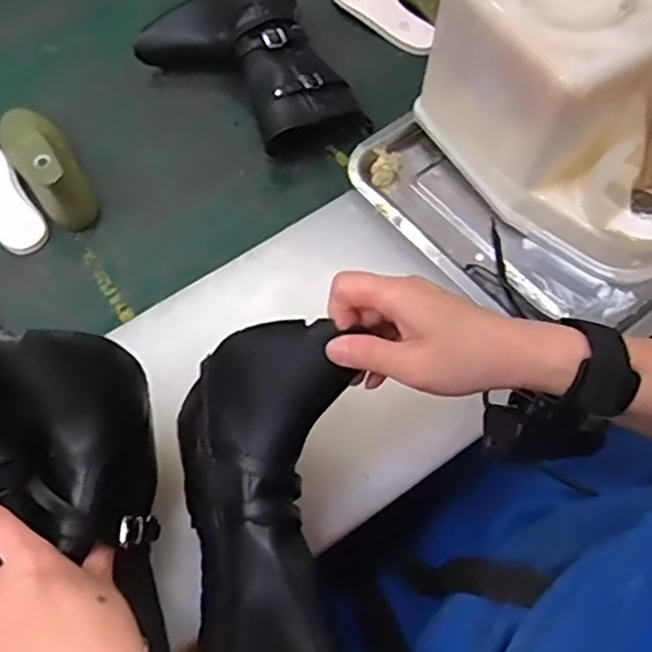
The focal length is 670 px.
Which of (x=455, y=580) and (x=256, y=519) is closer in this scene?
(x=256, y=519)

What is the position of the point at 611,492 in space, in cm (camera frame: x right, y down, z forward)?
(20.9, 12.2, 50.8)

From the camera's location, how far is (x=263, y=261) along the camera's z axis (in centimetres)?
59.0

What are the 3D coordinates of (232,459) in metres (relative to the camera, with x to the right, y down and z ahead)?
(-0.059, 0.083, 0.420)

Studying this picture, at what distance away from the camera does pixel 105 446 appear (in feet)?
1.381

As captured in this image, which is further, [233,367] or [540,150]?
[540,150]

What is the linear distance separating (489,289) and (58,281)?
1.332 ft

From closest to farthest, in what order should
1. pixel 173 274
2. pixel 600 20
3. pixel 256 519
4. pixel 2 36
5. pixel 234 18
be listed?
pixel 256 519 → pixel 600 20 → pixel 173 274 → pixel 234 18 → pixel 2 36

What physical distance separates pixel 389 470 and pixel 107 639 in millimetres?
235

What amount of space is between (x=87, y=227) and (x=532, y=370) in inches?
18.78

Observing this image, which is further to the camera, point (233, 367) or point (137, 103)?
point (137, 103)

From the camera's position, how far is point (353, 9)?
787 mm

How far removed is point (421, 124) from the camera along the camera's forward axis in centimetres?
62.9

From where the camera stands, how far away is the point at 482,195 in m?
0.602

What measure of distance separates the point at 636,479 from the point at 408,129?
36.0 cm

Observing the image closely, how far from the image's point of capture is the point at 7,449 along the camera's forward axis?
0.432m

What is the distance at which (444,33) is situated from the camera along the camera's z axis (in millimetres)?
533

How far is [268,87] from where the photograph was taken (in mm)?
675

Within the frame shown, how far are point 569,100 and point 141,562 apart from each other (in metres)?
0.429

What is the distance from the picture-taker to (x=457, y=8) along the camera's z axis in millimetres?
502

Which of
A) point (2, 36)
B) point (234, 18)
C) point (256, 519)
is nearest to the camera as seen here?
point (256, 519)

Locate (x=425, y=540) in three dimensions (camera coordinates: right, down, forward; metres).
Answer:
(0.088, 0.189, 0.605)

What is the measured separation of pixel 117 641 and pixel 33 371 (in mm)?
157
